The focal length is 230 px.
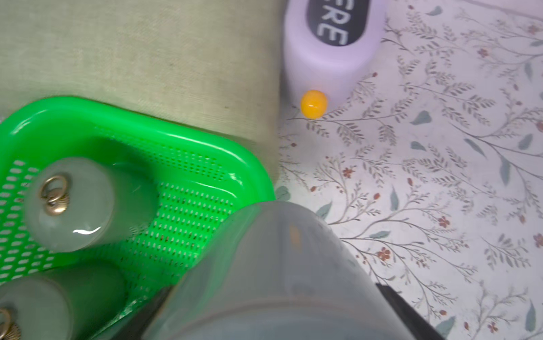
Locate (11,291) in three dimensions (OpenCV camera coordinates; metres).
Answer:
(-0.216, 0.095, 0.192)

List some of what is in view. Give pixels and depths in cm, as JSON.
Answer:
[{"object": "small yellow ball", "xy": [314, 103], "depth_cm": 25.1}]

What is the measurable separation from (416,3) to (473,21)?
9.2 centimetres

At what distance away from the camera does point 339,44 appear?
0.712 ft

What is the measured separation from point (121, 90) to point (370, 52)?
23.7 centimetres

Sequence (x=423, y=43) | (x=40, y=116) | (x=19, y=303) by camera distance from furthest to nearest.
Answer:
(x=423, y=43), (x=40, y=116), (x=19, y=303)

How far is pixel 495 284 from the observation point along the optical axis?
28.5cm

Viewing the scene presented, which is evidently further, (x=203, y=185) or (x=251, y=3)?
(x=203, y=185)

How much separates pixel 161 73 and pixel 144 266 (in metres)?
0.21

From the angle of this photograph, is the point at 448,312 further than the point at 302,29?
Yes

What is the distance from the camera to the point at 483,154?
0.31m

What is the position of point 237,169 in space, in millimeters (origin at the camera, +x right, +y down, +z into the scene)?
(-33, 0, 218)

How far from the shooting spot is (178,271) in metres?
0.28

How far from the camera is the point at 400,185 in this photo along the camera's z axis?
0.999 feet

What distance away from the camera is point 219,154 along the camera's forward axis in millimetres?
214

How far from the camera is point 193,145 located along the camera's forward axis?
0.21 meters

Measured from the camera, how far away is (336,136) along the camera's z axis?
31.5 centimetres

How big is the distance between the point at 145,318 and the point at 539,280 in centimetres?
45.0
